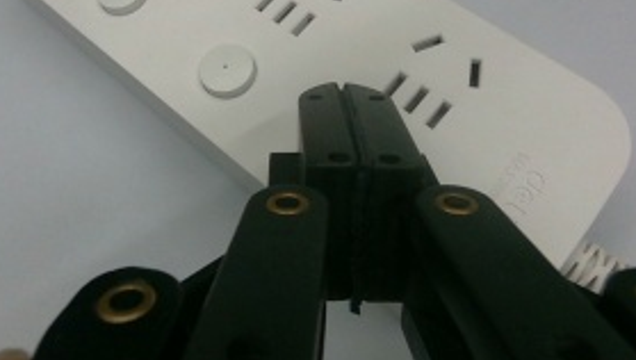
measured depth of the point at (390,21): 12.8 centimetres.
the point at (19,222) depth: 15.5 centimetres.
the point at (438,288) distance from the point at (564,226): 5.3 centimetres.
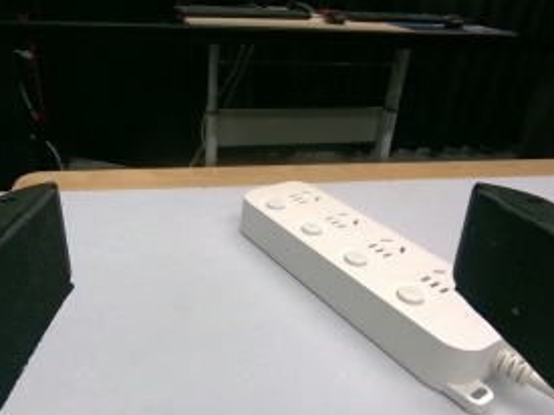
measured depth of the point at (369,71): 231.9 centimetres.
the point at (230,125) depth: 184.4 centimetres.
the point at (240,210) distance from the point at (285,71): 192.6 centimetres.
